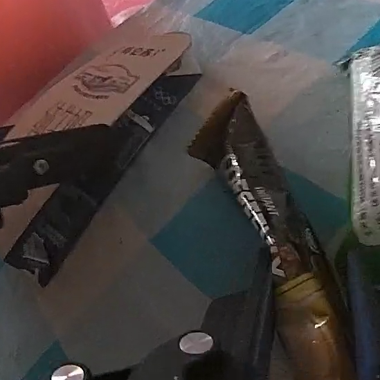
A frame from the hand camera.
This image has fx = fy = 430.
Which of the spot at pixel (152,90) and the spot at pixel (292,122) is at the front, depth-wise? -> spot at pixel (292,122)
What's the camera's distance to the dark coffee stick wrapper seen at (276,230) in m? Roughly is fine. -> 0.12
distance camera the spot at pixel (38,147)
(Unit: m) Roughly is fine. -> 0.15
